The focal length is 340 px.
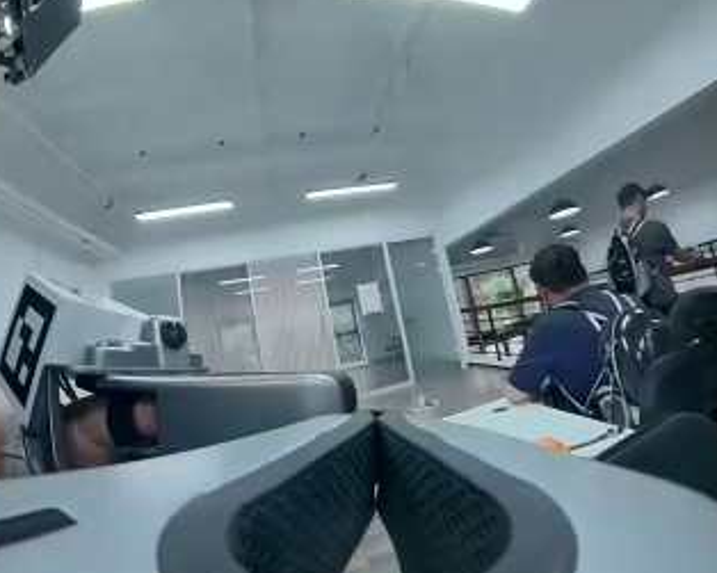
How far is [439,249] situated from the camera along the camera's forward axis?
222.97 inches

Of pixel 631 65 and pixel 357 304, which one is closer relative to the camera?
pixel 631 65

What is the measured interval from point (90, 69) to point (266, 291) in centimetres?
356.5

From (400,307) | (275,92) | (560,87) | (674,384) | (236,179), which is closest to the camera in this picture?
(674,384)

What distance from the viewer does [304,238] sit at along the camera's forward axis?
5.251 m

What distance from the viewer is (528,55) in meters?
2.909

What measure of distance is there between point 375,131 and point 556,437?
14.624ft

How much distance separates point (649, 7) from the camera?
1.587m

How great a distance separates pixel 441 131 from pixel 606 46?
2.728 metres

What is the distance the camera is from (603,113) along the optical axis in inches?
93.10

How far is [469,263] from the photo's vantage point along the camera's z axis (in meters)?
5.466

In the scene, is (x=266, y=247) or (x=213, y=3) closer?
(x=213, y=3)

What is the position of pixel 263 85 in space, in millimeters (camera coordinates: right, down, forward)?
(-1022, -2071, 3161)

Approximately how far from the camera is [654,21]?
161.0 cm

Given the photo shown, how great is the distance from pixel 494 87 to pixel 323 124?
2.217 metres

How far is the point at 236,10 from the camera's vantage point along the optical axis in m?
2.158

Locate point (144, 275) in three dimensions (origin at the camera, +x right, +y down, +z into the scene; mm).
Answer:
(-3178, -104, 4718)

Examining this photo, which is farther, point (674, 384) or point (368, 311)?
point (368, 311)

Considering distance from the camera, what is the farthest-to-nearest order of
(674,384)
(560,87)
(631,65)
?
(560,87) → (631,65) → (674,384)

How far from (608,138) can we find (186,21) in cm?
374.8

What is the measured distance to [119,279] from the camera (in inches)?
182.12

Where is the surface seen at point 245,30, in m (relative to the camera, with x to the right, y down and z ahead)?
(-1.008, -2.151, 2.393)

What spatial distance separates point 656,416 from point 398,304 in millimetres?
4799
